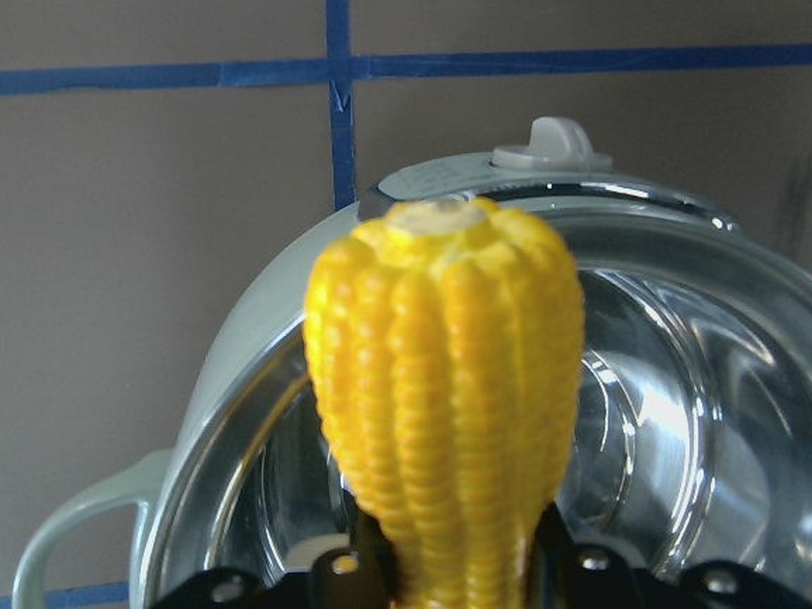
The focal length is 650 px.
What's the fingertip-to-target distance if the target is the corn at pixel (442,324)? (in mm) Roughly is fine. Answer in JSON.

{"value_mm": 71}

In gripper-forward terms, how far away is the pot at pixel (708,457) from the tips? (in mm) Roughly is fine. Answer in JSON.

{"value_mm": 101}

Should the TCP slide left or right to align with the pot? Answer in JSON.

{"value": "right"}

